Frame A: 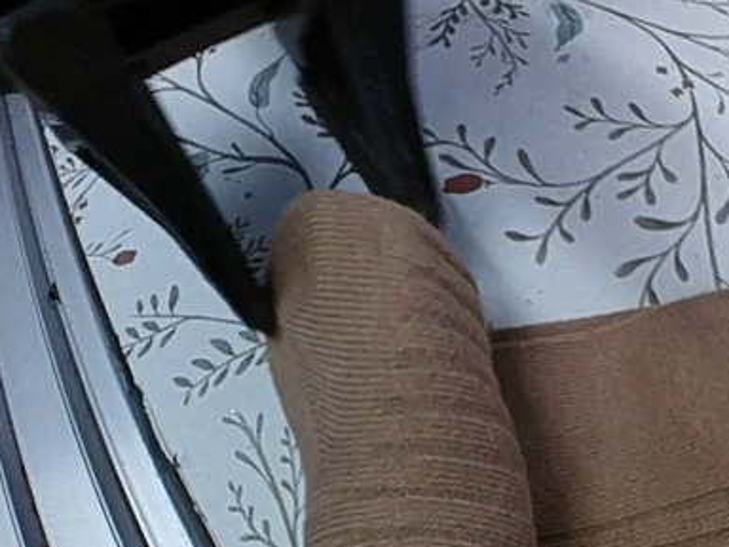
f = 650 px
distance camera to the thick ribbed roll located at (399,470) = 9.0 centimeters
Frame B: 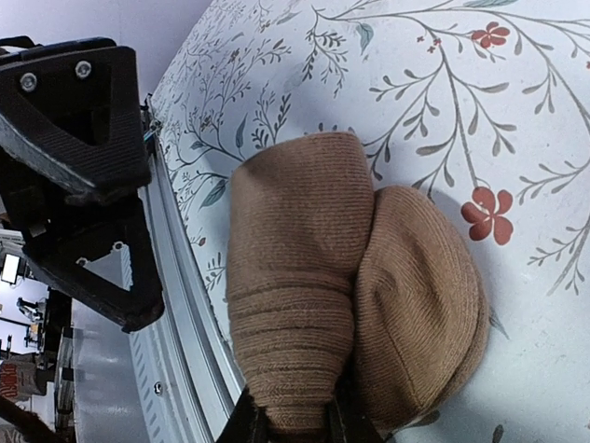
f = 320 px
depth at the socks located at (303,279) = 8.1 centimeters
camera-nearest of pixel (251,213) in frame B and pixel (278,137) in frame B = pixel (251,213) in frame B
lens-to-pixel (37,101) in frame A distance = 10.2 centimeters
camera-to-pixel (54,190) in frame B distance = 11.5 centimeters
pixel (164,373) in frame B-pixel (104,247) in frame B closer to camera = pixel (104,247) in frame B
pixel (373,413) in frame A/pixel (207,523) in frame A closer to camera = pixel (373,413) in frame A
